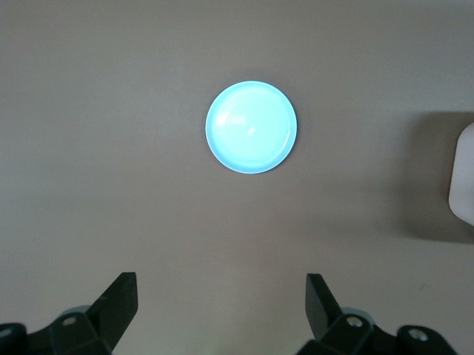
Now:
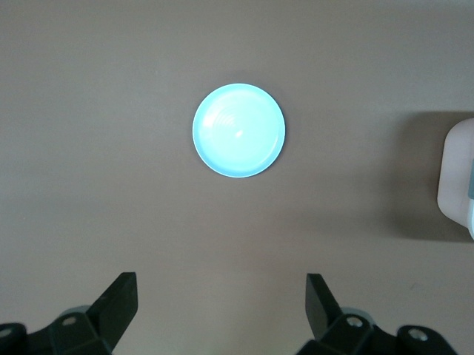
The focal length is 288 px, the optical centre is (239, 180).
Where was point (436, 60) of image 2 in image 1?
[450, 60]
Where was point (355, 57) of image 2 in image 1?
[368, 56]
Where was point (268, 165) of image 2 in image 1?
[279, 161]
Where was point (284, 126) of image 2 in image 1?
[296, 124]
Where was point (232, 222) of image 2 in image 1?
[242, 218]
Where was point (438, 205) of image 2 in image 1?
[450, 205]
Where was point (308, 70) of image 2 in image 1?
[321, 69]
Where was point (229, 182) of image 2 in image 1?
[240, 178]
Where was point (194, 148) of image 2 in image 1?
[207, 144]
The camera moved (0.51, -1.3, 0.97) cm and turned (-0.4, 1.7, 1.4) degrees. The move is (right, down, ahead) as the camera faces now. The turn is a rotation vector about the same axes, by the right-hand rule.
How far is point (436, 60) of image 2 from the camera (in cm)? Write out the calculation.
Match in image 1: (450, 60)
Lens distortion: small
With the camera's turn undone = (450, 60) rotated by (0.4, -1.7, -1.4) degrees = (435, 55)
Disparity in y = 55 - 60 = -5 px, too small to triangulate
Estimated depth ≈ 53.7 cm
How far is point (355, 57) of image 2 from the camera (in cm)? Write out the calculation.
Match in image 1: (368, 56)
Lens distortion: small
With the camera's turn undone = (368, 56) rotated by (0.4, -1.7, -1.4) degrees = (355, 52)
Disparity in y = 52 - 57 = -5 px, too small to triangulate
Estimated depth ≈ 55.0 cm
